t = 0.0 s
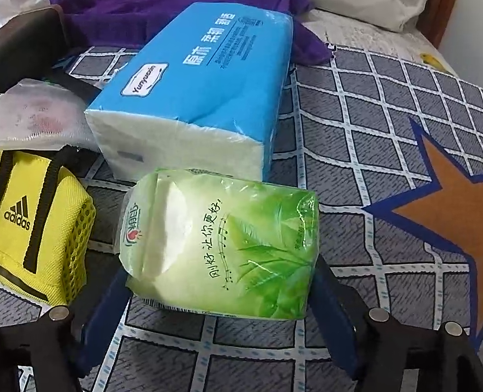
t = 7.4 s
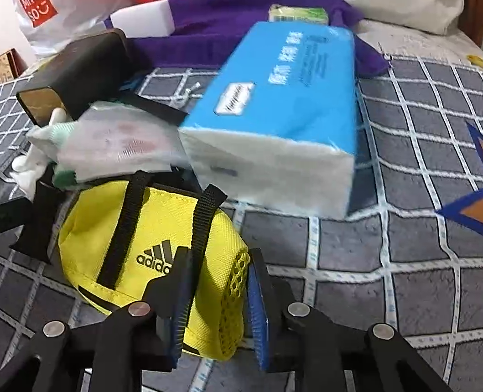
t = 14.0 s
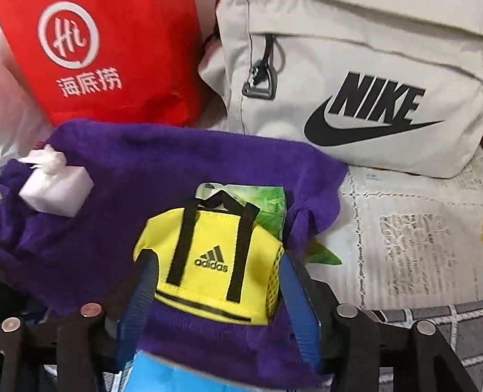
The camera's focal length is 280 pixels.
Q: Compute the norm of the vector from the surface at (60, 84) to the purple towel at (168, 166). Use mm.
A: approx. 182 mm
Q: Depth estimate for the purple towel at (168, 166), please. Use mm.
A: approx. 293 mm
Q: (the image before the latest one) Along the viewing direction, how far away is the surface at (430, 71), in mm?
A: approx. 227 mm
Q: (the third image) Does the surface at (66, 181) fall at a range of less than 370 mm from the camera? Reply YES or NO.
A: YES
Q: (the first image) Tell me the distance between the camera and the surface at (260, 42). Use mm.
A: approx. 147 mm
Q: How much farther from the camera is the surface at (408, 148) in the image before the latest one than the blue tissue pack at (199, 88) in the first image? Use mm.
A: 61 mm
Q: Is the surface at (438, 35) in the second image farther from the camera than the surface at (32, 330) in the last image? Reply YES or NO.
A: YES
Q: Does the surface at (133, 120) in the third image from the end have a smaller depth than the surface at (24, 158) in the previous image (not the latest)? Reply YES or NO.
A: YES
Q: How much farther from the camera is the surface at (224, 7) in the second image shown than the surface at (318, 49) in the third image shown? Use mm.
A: 165 mm
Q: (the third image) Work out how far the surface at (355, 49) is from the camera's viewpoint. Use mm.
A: approx. 211 mm
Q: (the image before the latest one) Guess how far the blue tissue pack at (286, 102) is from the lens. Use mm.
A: approx. 132 mm
